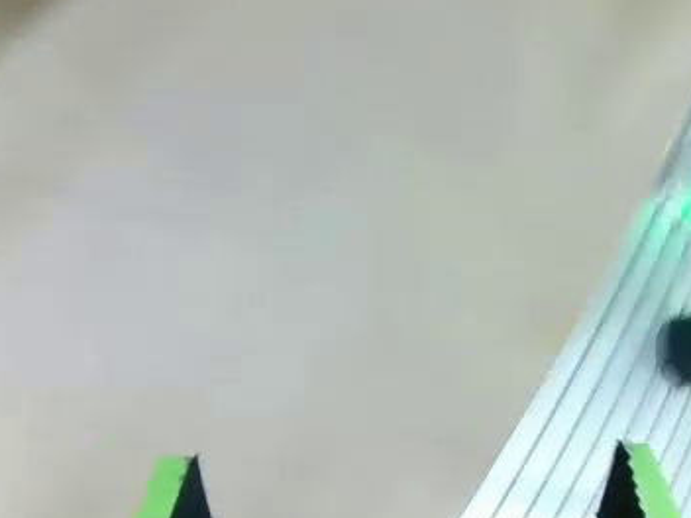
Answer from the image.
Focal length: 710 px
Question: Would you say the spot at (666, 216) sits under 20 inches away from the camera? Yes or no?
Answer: No

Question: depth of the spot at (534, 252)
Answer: 18.6 inches

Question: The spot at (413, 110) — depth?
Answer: 17.9 inches

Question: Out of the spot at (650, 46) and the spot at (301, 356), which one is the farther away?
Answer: The spot at (650, 46)

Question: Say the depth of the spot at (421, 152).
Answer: 17.7 inches

